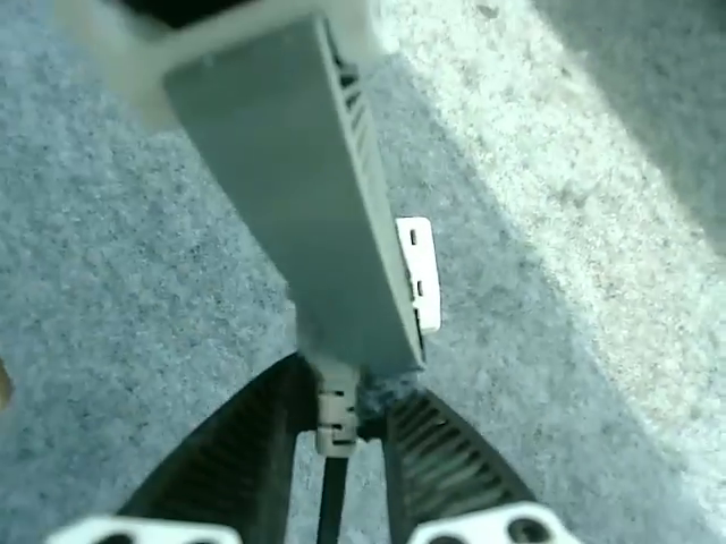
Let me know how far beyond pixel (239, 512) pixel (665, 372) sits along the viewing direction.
16.0 centimetres
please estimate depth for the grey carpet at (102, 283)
21.4 centimetres
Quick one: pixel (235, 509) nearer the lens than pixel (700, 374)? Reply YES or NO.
YES
